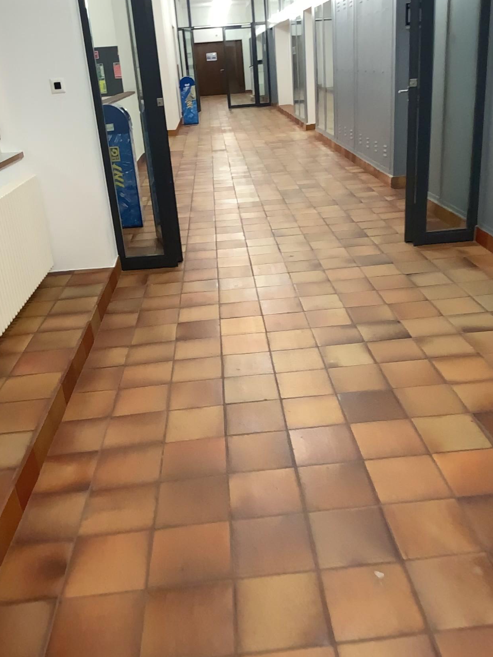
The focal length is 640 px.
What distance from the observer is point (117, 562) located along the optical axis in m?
1.94

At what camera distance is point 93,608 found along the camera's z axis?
178 centimetres

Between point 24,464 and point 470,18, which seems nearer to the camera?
point 24,464

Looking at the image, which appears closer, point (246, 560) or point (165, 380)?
point (246, 560)

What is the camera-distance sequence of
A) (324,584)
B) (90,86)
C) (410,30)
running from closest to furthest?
1. (324,584)
2. (90,86)
3. (410,30)

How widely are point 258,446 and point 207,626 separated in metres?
0.84

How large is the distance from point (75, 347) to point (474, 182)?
10.1 feet

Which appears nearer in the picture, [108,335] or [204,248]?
[108,335]

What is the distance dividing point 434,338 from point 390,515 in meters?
1.38

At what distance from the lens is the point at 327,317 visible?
357 cm

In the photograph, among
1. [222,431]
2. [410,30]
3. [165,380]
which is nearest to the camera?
[222,431]

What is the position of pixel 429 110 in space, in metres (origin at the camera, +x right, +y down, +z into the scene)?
(1.30, -1.55, 4.49)

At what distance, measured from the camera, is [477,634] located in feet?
5.26

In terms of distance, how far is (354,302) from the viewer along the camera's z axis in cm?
374

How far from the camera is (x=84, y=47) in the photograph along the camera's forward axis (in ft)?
12.8

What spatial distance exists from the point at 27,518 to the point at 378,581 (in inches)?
45.7

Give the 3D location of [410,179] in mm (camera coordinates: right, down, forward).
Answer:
(1209, -1093, 4662)

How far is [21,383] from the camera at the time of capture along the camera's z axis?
2871 mm

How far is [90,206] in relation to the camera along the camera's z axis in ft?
14.0

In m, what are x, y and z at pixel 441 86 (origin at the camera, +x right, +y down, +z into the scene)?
(1.42, -1.77, 4.62)

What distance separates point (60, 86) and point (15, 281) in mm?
1381

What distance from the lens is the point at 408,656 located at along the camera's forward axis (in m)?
1.57

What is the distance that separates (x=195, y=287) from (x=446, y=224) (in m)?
2.12
